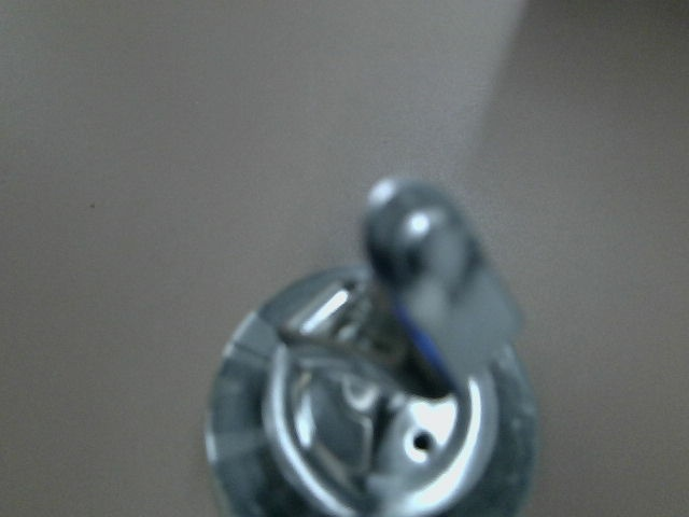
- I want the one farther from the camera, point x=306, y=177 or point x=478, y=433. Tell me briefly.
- Point x=306, y=177, by depth.
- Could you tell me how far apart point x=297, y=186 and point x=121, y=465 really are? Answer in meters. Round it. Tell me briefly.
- Just about 0.17 metres.
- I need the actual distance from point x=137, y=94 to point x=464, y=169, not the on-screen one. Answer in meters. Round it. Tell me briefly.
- Close to 0.21 metres.
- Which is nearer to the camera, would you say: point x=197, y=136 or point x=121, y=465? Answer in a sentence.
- That's point x=121, y=465.
